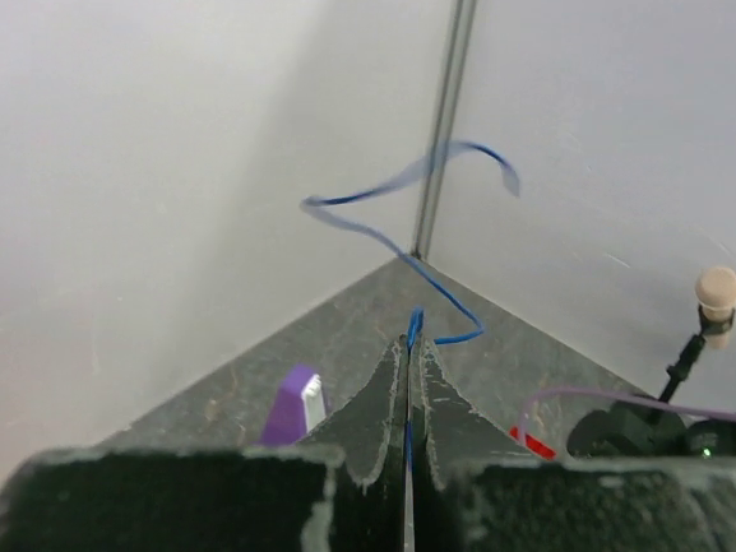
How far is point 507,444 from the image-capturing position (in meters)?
0.078

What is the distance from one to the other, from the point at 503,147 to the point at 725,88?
34.0cm

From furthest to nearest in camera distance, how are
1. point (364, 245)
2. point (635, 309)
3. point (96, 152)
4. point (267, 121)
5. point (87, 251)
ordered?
point (364, 245) > point (635, 309) > point (267, 121) > point (87, 251) > point (96, 152)

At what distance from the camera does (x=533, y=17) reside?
78.9 centimetres

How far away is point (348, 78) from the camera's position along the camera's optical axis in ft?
2.476

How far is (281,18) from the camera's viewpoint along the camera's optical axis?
2.066 feet

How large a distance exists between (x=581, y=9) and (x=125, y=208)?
2.111ft

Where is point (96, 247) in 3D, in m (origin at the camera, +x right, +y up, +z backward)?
(-0.281, 0.029, -0.597)

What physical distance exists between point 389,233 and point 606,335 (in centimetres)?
43.0

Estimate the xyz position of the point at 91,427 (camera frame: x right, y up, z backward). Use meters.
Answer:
(-0.341, -0.189, -0.709)

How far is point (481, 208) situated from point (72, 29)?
69.2 centimetres

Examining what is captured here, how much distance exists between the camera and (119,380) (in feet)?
2.318

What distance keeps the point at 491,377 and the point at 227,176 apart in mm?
494

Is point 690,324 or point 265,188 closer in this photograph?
point 265,188

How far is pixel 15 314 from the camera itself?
0.567 meters

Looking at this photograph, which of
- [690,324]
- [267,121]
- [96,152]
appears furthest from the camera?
[690,324]

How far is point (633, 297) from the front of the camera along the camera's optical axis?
0.863m

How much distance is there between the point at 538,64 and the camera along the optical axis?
2.670 ft

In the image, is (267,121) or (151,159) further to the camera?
(267,121)

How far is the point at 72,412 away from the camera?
67.5 centimetres

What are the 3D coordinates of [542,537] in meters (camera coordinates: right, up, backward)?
(0.010, -0.015, -0.030)

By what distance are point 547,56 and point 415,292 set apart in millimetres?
452

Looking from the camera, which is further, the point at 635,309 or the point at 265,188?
the point at 635,309
